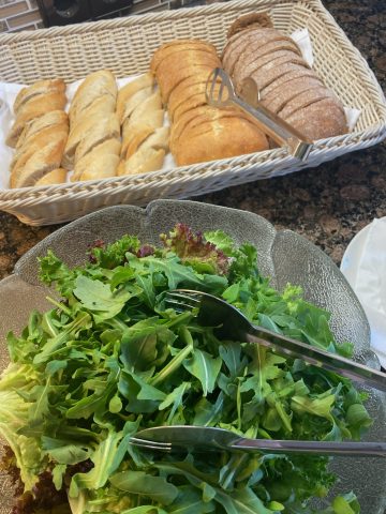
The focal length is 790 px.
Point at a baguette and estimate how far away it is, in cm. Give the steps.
Position in the image: (142, 127)
Edges: (142, 75), (142, 172)
Size in pixels = 172 - 75 = 97 px
Physical size: about 14.6 cm
Depth = focal length * physical size / size in pixels = 790 * 14.6 / 97 = 118.9 cm
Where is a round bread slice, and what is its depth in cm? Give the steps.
Position in the image: (221, 141)
Edges: (175, 153), (261, 132)
Size in pixels = sqrt((261 - 175)^2 + (153 - 132)^2) = 89 px
Physical size: about 12.4 cm
Depth = focal length * physical size / size in pixels = 790 * 12.4 / 89 = 110.1 cm
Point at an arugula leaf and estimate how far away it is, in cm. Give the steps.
Position in the image: (101, 297)
Edges: (75, 288), (124, 303)
Size in pixels = sqrt((124 - 75)^2 + (303 - 288)^2) = 51 px
Physical size: about 5.2 cm
Depth = focal length * physical size / size in pixels = 790 * 5.2 / 51 = 80.5 cm
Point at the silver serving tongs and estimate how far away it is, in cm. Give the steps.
Position in the image: (255, 111)
Edges: (209, 76), (309, 152)
Size in pixels = sqrt((309 - 209)^2 + (152 - 76)^2) = 126 px
Physical size: about 17.9 cm
Depth = focal length * physical size / size in pixels = 790 * 17.9 / 126 = 112.2 cm
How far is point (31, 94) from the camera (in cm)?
123.8
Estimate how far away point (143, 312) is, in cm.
81.8
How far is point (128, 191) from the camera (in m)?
1.02
